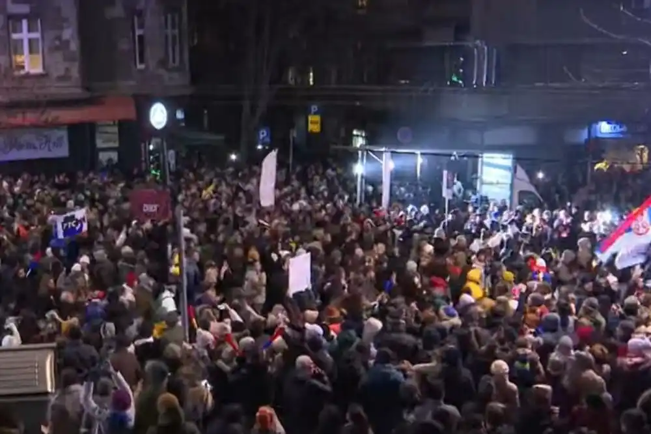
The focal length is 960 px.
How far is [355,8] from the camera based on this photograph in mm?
32250

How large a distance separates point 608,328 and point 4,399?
19.0 feet

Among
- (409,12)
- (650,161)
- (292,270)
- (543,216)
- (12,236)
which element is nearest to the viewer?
(292,270)

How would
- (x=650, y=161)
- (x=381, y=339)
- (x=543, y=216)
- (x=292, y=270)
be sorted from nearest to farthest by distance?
(x=381, y=339) → (x=292, y=270) → (x=543, y=216) → (x=650, y=161)

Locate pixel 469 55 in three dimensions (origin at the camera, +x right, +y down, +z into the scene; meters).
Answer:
(4.50, -5.04, 29.91)

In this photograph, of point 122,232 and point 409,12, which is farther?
point 409,12

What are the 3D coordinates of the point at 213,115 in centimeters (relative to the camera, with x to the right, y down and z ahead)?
(-400, -365, 3438)

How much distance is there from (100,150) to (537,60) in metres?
13.8

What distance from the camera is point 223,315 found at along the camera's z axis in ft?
35.0

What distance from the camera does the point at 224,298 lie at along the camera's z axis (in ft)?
39.5

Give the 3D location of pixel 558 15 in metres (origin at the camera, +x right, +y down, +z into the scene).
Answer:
(7.07, -6.08, 29.05)

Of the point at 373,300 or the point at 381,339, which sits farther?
the point at 373,300

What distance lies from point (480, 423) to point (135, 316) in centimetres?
460

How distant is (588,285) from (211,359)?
4821 mm

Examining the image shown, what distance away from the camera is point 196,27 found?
110ft

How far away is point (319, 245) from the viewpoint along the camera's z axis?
13.6m

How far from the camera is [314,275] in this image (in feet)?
40.8

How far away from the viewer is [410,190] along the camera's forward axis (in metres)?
24.9

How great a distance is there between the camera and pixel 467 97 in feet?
96.5

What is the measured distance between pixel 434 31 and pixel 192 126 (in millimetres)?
9342

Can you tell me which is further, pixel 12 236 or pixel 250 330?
pixel 12 236

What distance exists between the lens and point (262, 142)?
32750mm

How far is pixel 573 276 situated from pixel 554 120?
16912 millimetres
